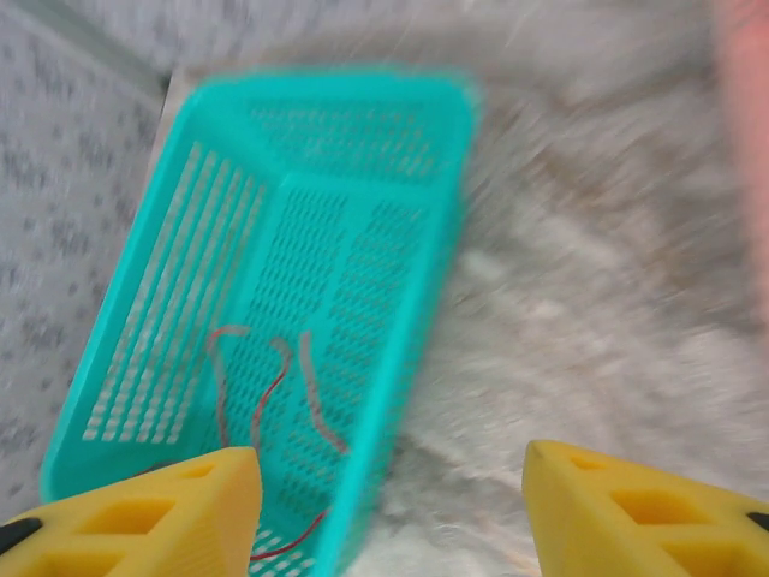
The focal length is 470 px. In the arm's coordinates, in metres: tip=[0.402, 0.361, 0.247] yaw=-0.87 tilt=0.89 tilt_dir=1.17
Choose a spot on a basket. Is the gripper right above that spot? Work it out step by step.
Basket: at (349, 204)
Going straight down, the gripper lands at: (573, 448)
Gap right in the picture ≈ -0.155 m
Gap up in the picture ≈ 0.202 m
Picture right, in the arm's axes = (cos(yaw), sin(yaw)) = (cos(-0.87), sin(-0.87)) = (0.645, -0.764)
Picture up, in the arm's axes = (-sin(yaw), cos(yaw)) = (0.764, 0.645)
Move = gap right · picture right + gap up · picture up = -0.155 · (0.645, -0.764) + 0.202 · (0.764, 0.645) = (0.054, 0.249) m
New position = tip + move = (0.402, 0.361) + (0.054, 0.249) = (0.456, 0.610) m
Distance to move = √(0.054² + 0.249²) = 0.255 m
Lined up (within 0.02 m)? 0.255 ≥ 0.02, so no
